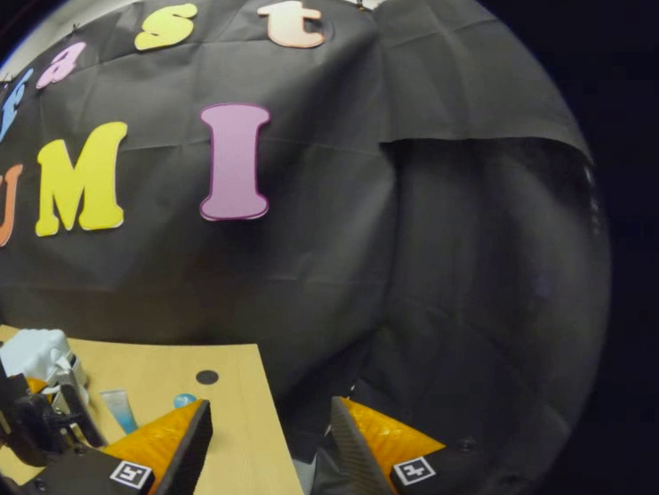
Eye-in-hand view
Input: Is the spot at x=323, y=378 at less than 1900 mm from the camera?
Output: Yes.
Input: Estimate the camera's range to the spot at x=407, y=213. Answer in mm. Digits only.
Output: 848
Input: I'm wondering how far the spot at x=77, y=160 is from the spot at x=323, y=378. Answer in mm. Digits only.
Output: 1062
Input: I need the actual distance from the spot at x=407, y=213 to the spot at x=493, y=177, not the on-screen one. Answer in mm. Digits only.
Output: 312
Input: Calculate the distance from the spot at x=245, y=117 to the spot at x=205, y=205. Answer in mm. Digits only.
Output: 269
Input: What's the camera depth reading for the spot at x=493, y=177? Answer in mm. Digits only.
Output: 585
